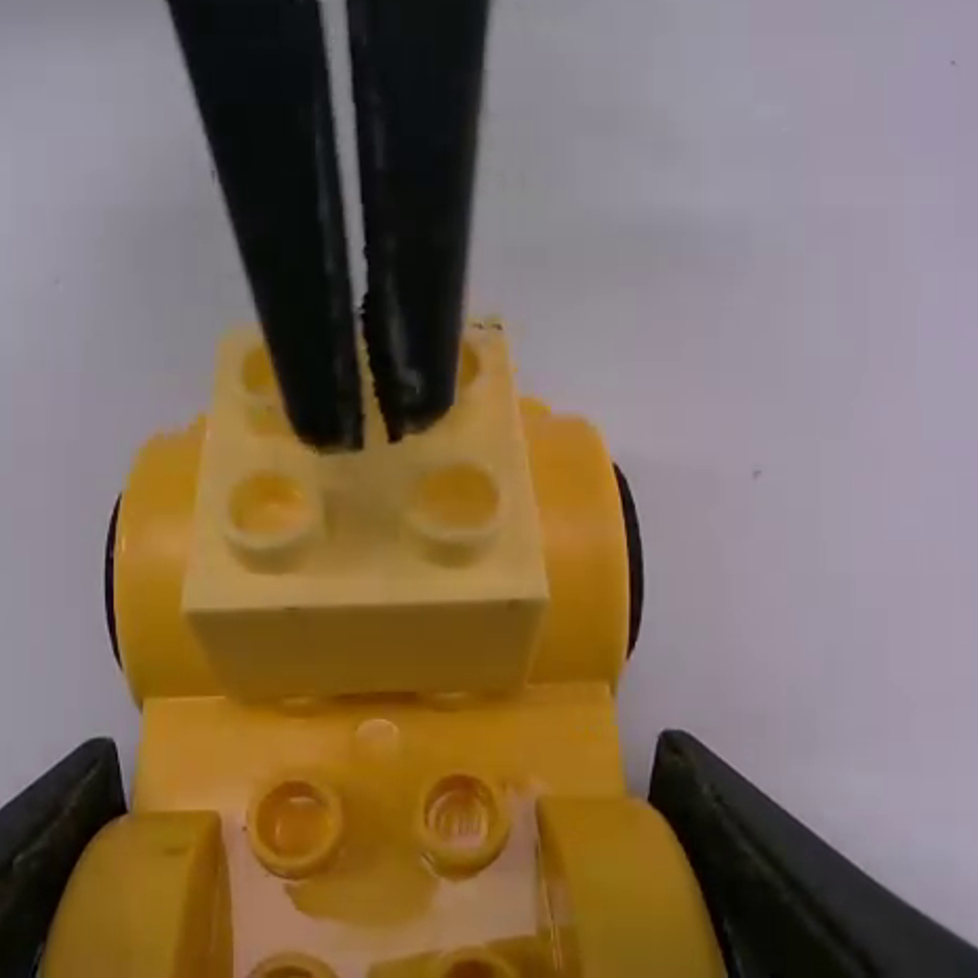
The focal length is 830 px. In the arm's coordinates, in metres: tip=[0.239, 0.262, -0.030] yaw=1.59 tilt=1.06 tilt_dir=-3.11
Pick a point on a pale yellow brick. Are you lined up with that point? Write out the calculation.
Pale yellow brick: pixel (367, 646)
Spot straight below the gripper: (391, 785)
Gap right in the picture ≈ -0.001 m
Gap up in the picture ≈ 0.006 m
Picture right, in the arm's axes = (cos(yaw), sin(yaw)) = (cos(1.59), sin(1.59)) = (-0.019, 1.000)
Picture up, in the arm's axes = (-sin(yaw), cos(yaw)) = (-1.000, -0.019)
Move = gap right · picture right + gap up · picture up = -0.001 · (-0.019, 1.000) + 0.006 · (-1.000, -0.019) = (-0.006, -0.001) m
New position = tip + move = (0.239, 0.262) + (-0.006, -0.001) = (0.233, 0.261) m
Length of the move = √((-0.006)² + (-0.001)²) = 0.006 m
Lined up (within 0.02 m)? 0.006 < 0.02, so yes
